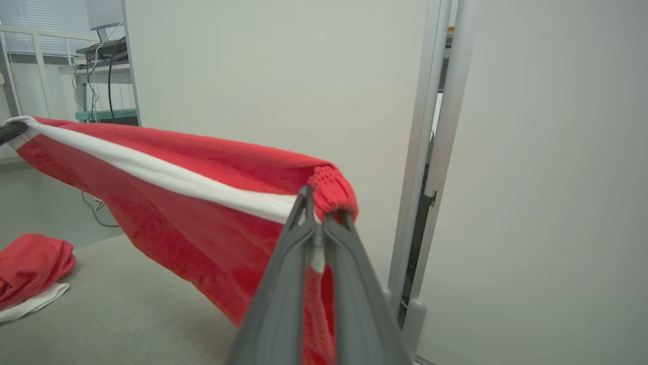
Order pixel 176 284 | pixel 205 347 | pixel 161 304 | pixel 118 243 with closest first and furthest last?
pixel 205 347
pixel 161 304
pixel 176 284
pixel 118 243

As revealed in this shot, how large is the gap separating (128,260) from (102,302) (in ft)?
0.415

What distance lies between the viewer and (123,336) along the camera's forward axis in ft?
1.033

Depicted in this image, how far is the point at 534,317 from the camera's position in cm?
40.2

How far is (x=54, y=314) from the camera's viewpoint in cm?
33.4

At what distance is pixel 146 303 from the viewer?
1.227 ft

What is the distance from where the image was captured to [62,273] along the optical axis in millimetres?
409

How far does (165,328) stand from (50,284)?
9.58 inches

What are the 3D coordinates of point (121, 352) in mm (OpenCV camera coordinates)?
(-249, 214, 293)

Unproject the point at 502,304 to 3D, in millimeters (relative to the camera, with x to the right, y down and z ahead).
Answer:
(311, 218, 421)

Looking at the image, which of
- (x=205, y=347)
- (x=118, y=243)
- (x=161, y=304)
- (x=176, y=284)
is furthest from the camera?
(x=118, y=243)

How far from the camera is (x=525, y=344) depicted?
415 mm

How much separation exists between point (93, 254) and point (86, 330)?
22.9 centimetres

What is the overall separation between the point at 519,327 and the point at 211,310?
1.693 feet

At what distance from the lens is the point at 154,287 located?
41.0cm

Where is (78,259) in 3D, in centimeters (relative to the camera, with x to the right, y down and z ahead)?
(-47.9, 15.6, 46.7)

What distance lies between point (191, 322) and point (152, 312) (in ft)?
0.216

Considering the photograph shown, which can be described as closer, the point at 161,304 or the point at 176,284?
the point at 161,304

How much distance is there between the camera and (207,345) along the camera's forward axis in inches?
12.39

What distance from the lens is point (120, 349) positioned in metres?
0.296

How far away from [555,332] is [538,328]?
0.97 inches

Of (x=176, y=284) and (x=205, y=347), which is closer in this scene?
(x=205, y=347)
